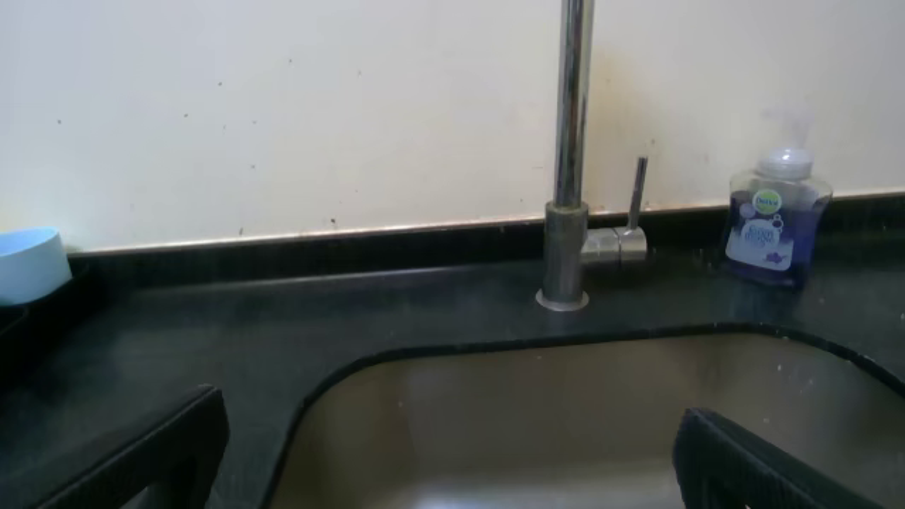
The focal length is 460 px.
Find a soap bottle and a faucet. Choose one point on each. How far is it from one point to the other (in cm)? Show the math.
Soap bottle: pixel (781, 198), depth: about 42.5 cm
Faucet: pixel (576, 246), depth: about 41.4 cm
Difference in the image plane: about 19.9 cm
Depth difference = 42.5 - 41.4 = 1.1 cm
Distance = sqrt(difference in the image plane^2 + depth difference^2) = sqrt(19.9^2 + 1.1^2) = 19.9 cm
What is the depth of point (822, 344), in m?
0.38
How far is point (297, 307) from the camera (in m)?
0.46
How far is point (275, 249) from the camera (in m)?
0.49
